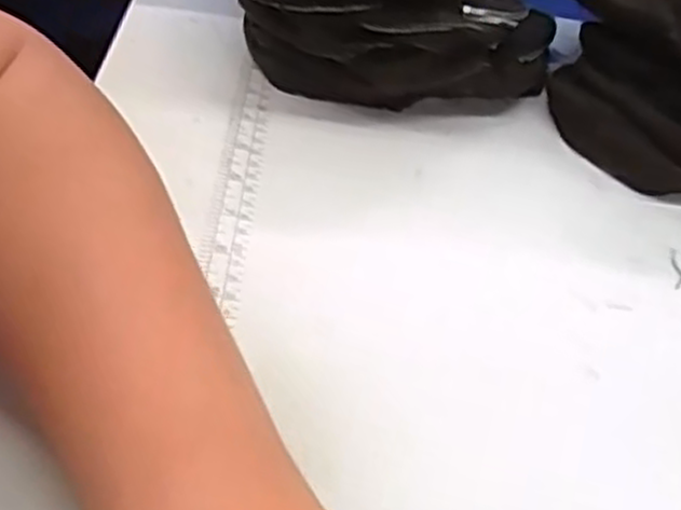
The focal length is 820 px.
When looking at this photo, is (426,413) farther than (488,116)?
No

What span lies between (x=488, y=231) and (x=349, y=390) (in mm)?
115

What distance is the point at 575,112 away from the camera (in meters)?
0.478

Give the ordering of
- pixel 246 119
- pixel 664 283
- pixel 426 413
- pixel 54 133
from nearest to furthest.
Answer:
1. pixel 54 133
2. pixel 426 413
3. pixel 664 283
4. pixel 246 119

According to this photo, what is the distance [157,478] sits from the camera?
22.4 cm

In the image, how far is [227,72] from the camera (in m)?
0.480

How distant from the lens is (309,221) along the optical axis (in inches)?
15.97

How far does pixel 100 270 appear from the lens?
27.2 centimetres

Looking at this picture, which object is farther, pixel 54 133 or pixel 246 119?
pixel 246 119

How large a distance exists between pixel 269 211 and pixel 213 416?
0.578 feet

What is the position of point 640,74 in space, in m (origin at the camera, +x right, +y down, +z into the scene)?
(0.175, -0.105, 0.464)

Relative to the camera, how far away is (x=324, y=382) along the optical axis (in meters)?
0.368

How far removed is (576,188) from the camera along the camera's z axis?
45.2cm

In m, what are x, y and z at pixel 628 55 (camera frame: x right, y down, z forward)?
(0.169, -0.117, 0.467)

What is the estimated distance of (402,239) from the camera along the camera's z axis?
0.412m

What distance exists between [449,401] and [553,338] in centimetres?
6.0

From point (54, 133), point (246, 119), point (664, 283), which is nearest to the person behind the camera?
point (54, 133)

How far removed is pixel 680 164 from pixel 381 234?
0.175 meters

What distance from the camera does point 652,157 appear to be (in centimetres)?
45.0

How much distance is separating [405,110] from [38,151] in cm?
23.9

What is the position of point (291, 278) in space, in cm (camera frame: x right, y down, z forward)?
(-2.2, 1.0, 38.4)

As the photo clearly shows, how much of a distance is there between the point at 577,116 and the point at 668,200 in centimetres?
7.1
